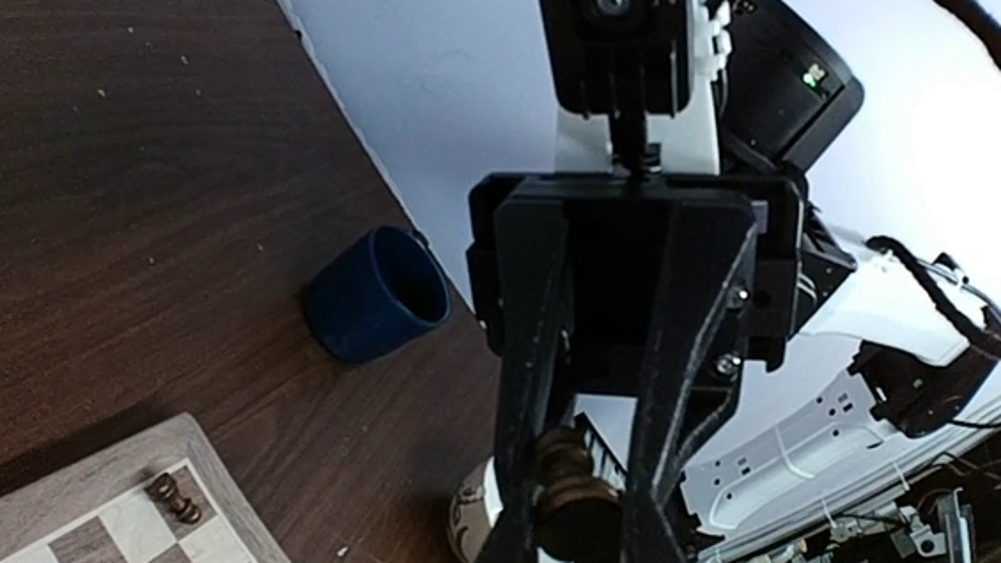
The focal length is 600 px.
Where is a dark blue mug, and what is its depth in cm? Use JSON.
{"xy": [374, 293], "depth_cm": 39.9}
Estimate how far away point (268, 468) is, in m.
0.31
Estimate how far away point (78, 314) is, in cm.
24.8
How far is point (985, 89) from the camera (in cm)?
59.4
